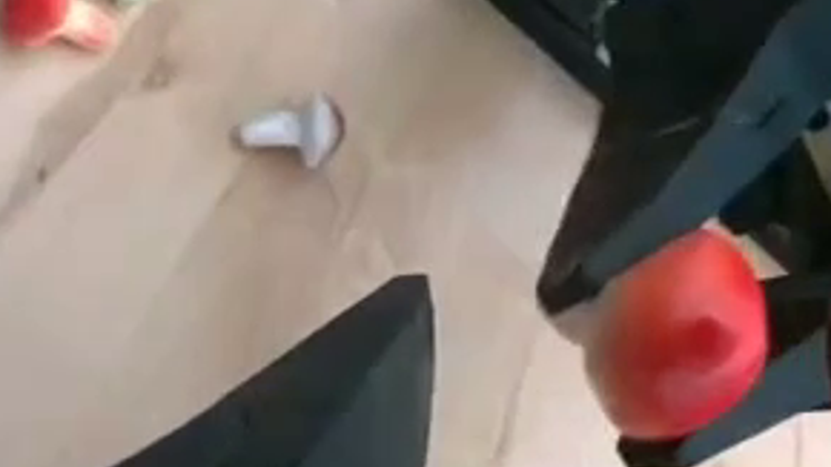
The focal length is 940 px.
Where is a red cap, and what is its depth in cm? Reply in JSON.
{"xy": [677, 339], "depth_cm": 11.8}
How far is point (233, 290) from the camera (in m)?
0.31
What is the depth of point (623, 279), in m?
0.12
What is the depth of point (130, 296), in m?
0.29
